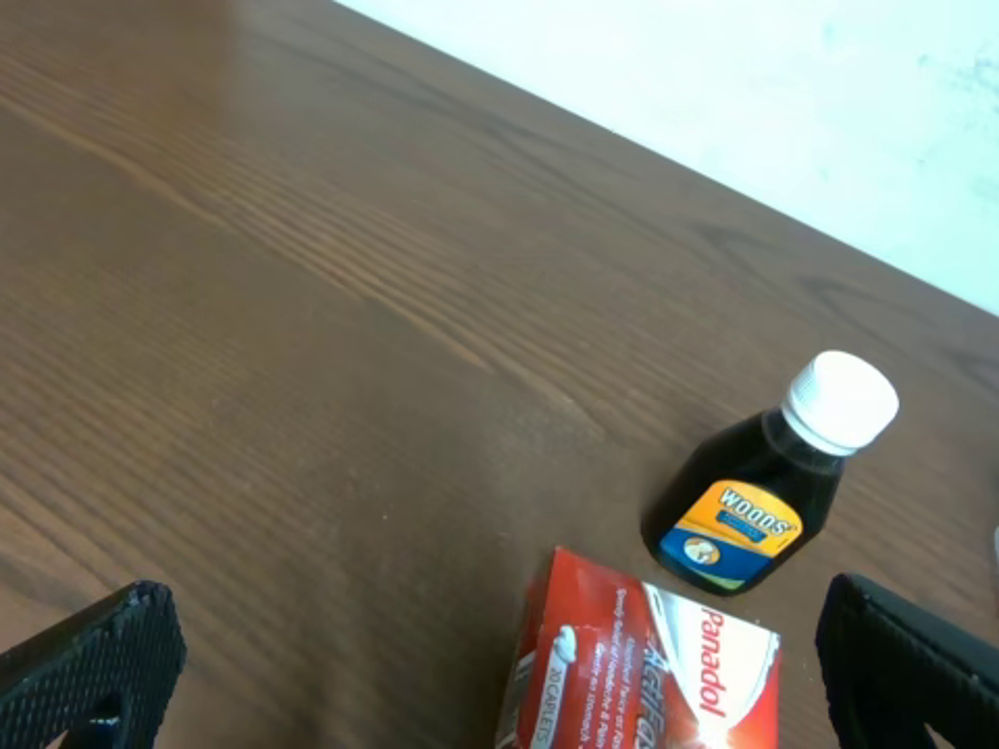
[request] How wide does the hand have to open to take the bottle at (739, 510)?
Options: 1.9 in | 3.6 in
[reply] 1.9 in
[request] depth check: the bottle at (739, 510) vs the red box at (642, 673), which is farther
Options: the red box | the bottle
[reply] the bottle
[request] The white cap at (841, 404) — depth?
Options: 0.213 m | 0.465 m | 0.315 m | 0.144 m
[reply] 0.213 m
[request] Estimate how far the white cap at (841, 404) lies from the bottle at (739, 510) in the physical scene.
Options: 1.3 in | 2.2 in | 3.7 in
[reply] 2.2 in
